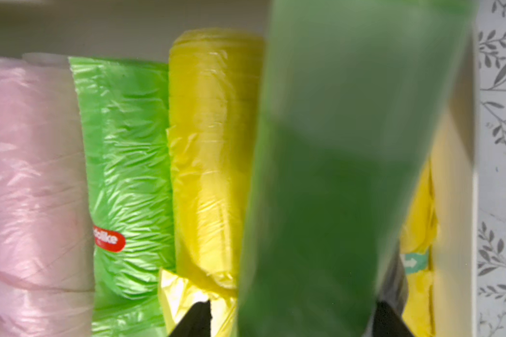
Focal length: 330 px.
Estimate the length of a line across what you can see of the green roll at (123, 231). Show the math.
Actual size ≈ 3.6 cm
Edges: (94, 234), (173, 228)
Size in pixels = √((173 - 94)² + (234 - 228)²) = 79 px
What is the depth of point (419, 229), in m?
0.162
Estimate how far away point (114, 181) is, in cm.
14.0
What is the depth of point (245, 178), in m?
0.128
